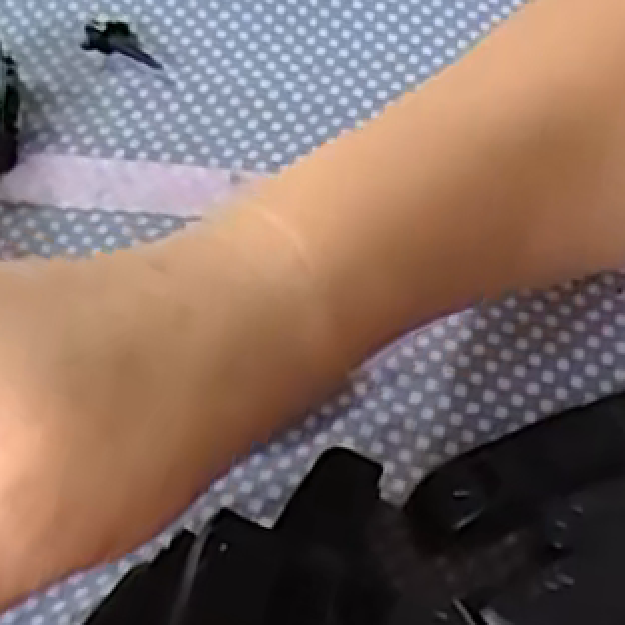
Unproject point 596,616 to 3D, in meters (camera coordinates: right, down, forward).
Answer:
(0.053, 0.057, 0.232)

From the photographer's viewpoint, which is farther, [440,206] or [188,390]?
[440,206]

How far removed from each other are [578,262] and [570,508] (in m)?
0.054

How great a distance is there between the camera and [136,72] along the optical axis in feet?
1.191

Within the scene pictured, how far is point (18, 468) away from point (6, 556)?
1.3cm

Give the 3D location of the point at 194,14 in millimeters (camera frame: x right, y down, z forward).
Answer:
(-36, -91, 378)

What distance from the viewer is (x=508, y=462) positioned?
26.9 centimetres

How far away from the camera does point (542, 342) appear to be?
30.3 cm

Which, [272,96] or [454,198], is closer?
[454,198]

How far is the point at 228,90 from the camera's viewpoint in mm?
359

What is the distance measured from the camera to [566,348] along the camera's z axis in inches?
11.92

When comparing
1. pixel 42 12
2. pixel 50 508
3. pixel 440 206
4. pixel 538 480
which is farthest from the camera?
pixel 42 12

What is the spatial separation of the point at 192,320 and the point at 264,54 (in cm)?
18.1

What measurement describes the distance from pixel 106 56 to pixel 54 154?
0.038 metres

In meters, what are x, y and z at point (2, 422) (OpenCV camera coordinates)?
(-0.047, 0.017, 0.185)

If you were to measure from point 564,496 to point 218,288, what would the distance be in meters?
0.098

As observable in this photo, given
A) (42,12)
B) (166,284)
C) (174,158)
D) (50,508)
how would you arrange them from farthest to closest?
(42,12)
(174,158)
(166,284)
(50,508)

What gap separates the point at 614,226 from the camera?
0.273 meters

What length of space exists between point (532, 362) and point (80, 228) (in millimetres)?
124

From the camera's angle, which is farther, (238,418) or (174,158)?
(174,158)

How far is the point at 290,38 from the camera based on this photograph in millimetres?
370

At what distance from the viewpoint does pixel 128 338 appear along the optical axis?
19.6cm

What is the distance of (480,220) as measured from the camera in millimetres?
239
